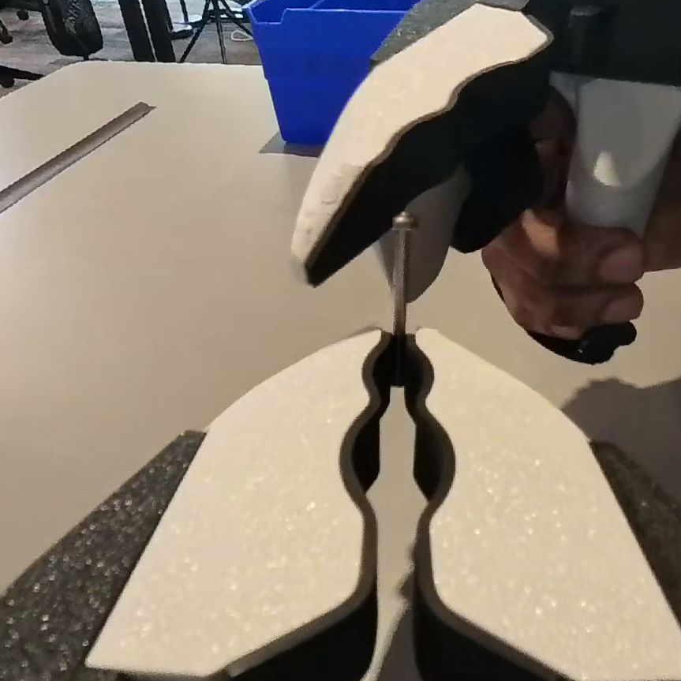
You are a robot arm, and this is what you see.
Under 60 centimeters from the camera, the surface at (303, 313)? yes
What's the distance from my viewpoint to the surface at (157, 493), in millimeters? It's roughly 86 millimeters from the lens.
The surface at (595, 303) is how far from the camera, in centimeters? Roughly 19.5 centimeters.
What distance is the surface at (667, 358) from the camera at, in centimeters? It's roughly 29.7 centimeters from the lens.
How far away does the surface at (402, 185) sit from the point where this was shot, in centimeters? The surface at (402, 185) sits about 12.9 centimeters away.
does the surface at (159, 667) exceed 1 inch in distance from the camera yes
